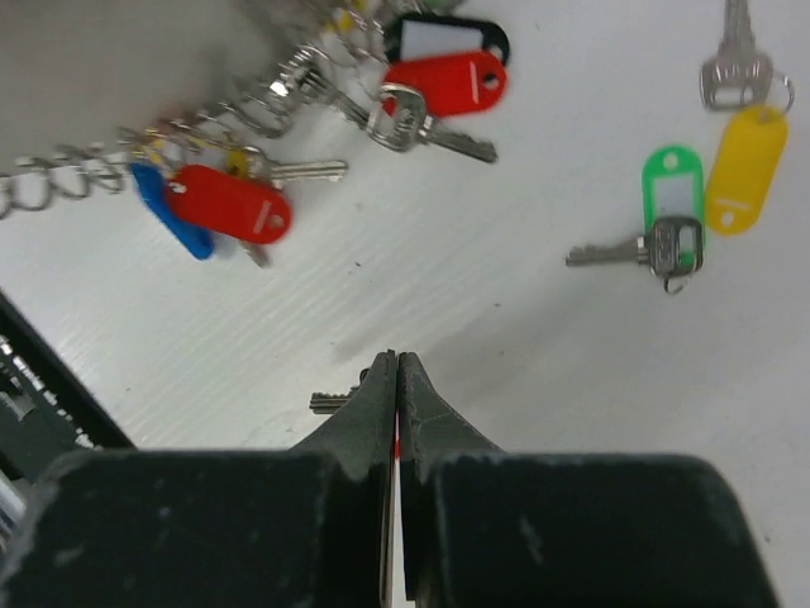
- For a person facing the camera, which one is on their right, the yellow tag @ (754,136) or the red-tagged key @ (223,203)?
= the red-tagged key
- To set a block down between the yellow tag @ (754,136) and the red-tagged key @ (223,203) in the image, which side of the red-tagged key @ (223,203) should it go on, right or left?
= right
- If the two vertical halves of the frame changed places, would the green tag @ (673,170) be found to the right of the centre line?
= no
